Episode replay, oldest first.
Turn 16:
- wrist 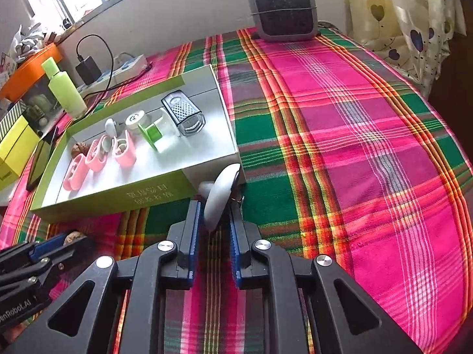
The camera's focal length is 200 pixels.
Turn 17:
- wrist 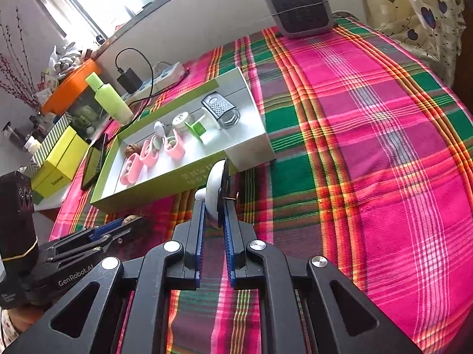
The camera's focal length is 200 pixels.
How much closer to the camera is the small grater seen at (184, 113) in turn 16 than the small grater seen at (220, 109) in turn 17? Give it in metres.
0.041
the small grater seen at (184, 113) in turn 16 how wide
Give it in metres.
0.026
